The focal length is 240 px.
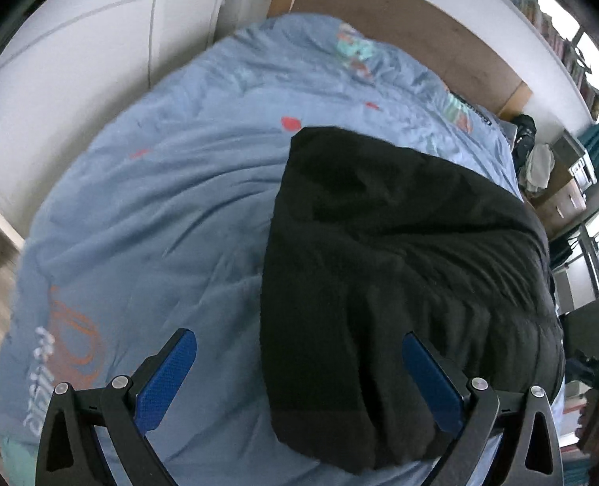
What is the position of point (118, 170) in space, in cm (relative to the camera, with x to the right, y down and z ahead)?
(-21.8, -9.2, 22.6)

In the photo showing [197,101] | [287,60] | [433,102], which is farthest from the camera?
[433,102]

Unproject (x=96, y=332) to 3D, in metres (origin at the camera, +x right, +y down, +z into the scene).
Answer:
(-0.188, 0.079, 0.154)

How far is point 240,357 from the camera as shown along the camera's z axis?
7.33 inches

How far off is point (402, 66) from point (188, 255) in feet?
3.41

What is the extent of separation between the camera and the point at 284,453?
14.6 centimetres

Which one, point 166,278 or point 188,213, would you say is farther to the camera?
point 188,213

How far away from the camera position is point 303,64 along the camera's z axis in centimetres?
54.3

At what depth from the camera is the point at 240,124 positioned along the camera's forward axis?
1.065ft

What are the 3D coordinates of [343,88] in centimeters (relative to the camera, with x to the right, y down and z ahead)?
(11.1, -39.2, 51.8)

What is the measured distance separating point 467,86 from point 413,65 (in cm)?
42.6

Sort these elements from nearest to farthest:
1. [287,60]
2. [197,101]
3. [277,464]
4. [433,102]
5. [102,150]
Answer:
1. [277,464]
2. [102,150]
3. [197,101]
4. [287,60]
5. [433,102]

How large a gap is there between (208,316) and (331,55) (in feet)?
2.86

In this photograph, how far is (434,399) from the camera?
0.214 ft

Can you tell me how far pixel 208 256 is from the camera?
0.725ft

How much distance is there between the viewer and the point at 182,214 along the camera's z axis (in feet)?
0.75

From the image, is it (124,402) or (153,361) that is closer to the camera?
(124,402)

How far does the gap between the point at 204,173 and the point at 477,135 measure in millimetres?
1108

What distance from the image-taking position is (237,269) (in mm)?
224

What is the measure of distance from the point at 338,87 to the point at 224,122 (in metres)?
0.35

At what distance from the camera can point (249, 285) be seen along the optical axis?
219 millimetres

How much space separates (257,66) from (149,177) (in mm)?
421

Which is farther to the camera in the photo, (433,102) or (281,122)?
(433,102)
